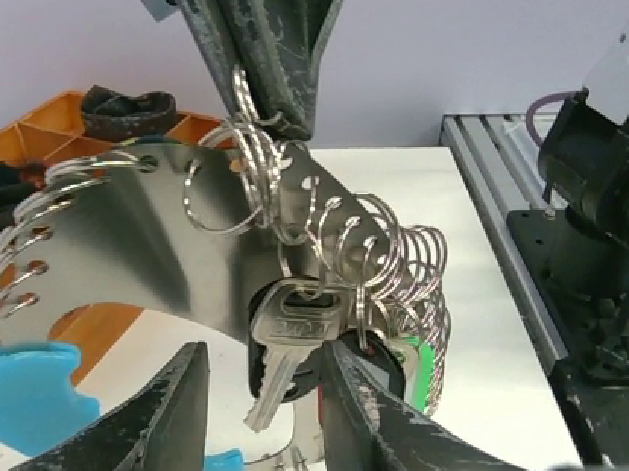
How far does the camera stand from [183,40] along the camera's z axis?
659 millimetres

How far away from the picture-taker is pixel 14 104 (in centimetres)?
69.0

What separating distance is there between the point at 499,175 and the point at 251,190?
1.794 feet

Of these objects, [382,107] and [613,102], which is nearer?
[613,102]

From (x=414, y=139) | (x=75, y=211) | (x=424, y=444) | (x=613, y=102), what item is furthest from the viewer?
(x=414, y=139)

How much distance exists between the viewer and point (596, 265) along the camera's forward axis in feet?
1.436

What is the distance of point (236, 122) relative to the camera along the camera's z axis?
0.400ft

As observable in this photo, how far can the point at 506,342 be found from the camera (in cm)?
44.1

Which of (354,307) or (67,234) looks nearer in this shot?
(67,234)

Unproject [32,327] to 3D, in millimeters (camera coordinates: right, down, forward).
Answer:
(-67, 22, 136)

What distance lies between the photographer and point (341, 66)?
0.686 meters

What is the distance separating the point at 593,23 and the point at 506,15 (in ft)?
0.316

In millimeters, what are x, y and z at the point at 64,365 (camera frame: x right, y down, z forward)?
(-64, 33, 145)

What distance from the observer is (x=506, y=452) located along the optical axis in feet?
1.201

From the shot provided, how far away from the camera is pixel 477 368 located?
42.0 centimetres

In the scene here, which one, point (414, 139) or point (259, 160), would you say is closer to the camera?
point (259, 160)

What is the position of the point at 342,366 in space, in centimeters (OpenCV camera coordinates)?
(0.6, 2.7, 11.9)

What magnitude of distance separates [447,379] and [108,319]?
0.801ft

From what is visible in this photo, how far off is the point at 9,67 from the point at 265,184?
26.10 inches

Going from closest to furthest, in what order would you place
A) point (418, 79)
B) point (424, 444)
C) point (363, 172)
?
point (424, 444) < point (363, 172) < point (418, 79)

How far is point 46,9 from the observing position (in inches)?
24.77

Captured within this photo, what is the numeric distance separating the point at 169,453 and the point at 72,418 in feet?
0.273

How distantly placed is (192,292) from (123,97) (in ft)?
1.759
